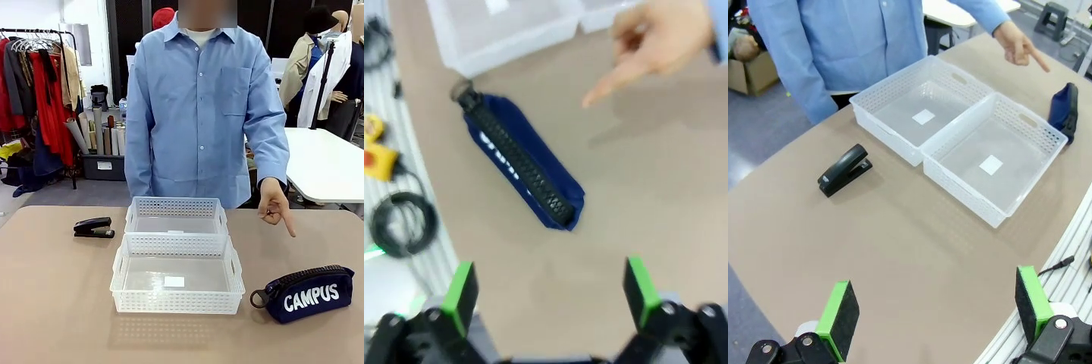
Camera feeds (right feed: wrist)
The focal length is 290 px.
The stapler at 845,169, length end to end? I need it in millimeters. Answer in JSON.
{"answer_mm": 117}
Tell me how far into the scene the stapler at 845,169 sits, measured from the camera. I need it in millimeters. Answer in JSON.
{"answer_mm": 562}
